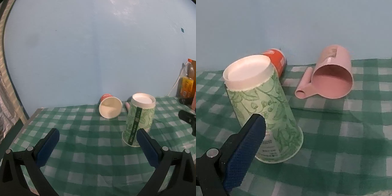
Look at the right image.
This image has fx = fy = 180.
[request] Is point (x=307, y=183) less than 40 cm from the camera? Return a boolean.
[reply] True
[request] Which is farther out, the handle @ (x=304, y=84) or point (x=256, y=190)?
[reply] The handle @ (x=304, y=84).
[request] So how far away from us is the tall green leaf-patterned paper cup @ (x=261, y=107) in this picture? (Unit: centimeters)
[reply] About 19.3 cm.
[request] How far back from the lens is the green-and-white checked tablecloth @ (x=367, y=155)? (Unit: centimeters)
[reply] About 21.7 cm.
